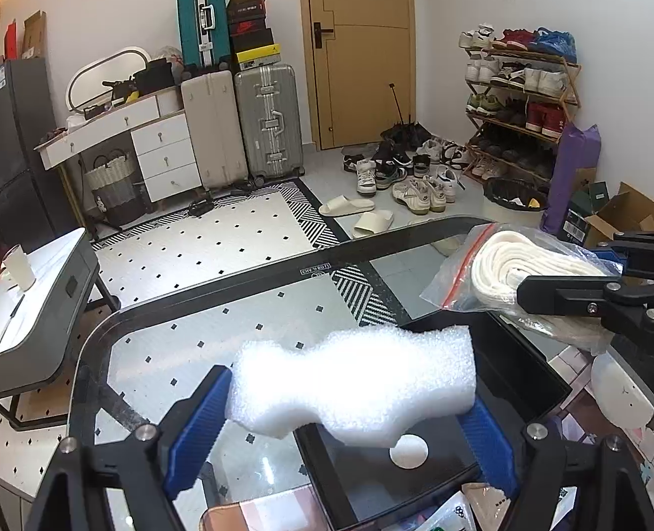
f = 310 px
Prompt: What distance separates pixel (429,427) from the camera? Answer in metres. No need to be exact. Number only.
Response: 0.21

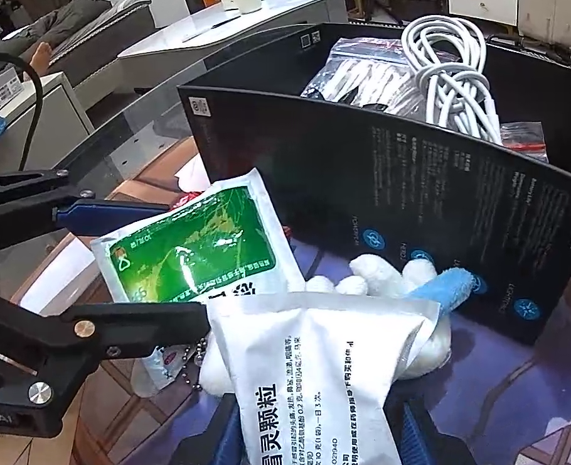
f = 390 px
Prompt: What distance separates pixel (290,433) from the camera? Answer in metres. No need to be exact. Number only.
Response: 0.09

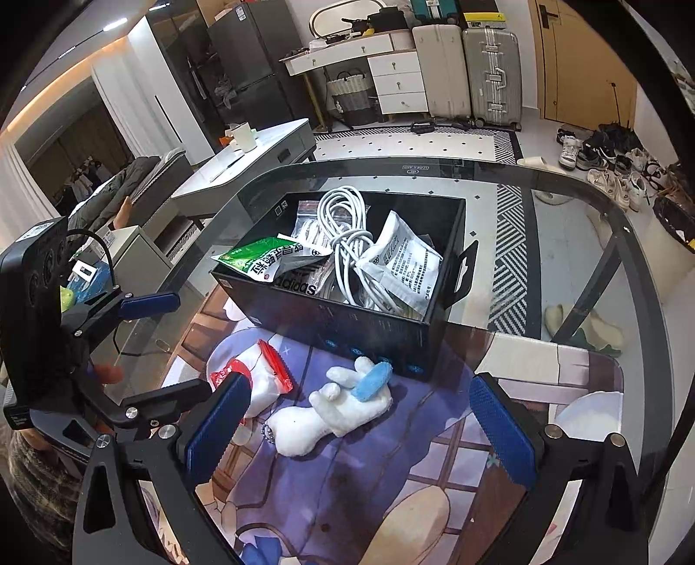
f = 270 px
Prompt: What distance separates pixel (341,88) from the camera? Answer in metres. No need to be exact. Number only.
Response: 1.50

